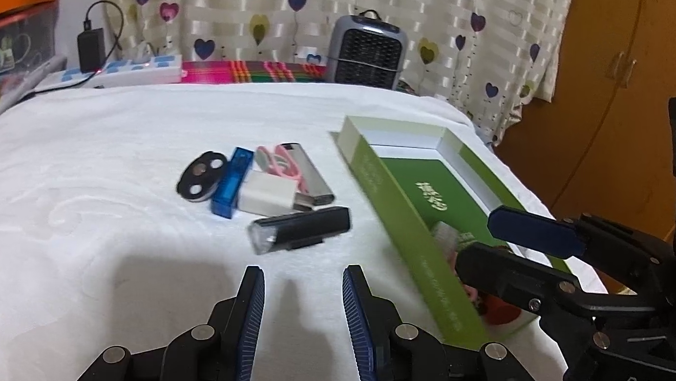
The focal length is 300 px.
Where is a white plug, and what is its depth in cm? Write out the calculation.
Position in the image: (265, 192)
Opposite edges: (240, 188), (294, 203)
Size in pixels = √((294 - 240)² + (203 - 188)²) = 56 px
Actual size ≈ 4.0 cm
Distance from the camera = focal length × actual size / size in pixels = 300 × 4.0 / 56 = 21.4 cm
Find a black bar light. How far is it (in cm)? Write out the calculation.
Position in the image: (301, 228)
Opposite edges: (250, 239), (350, 220)
Size in pixels = √((350 - 250)² + (239 - 220)²) = 102 px
Actual size ≈ 6.9 cm
Distance from the camera = focal length × actual size / size in pixels = 300 × 6.9 / 102 = 20.3 cm
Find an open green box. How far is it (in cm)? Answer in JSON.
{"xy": [404, 202], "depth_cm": 20.9}
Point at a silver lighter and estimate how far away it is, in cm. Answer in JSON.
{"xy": [307, 172], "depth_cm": 26.0}
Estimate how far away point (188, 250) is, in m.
0.186
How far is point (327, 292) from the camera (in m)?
0.184
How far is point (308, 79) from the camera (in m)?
0.497
